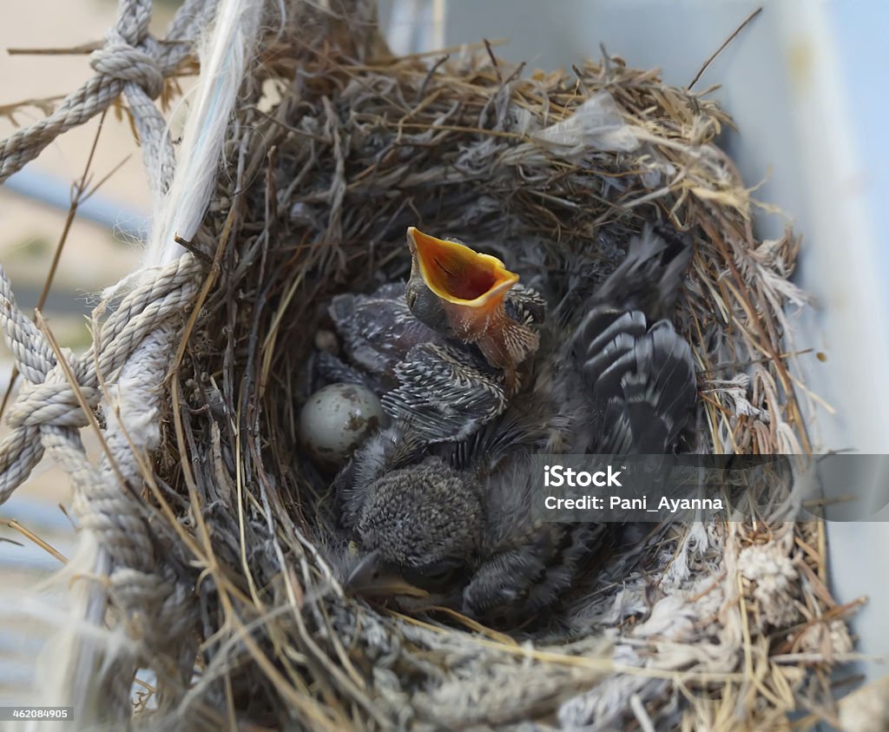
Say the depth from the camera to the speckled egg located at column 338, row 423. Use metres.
Looks like 0.205 metres.
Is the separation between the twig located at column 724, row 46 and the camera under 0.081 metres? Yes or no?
no
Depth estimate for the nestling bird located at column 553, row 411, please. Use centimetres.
I'd estimate 20.4 centimetres.
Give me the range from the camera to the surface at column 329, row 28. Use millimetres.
About 226 millimetres.
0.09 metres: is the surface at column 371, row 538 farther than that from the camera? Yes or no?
yes
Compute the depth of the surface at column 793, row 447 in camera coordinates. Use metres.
The camera is 0.171 metres from the surface at column 793, row 447.
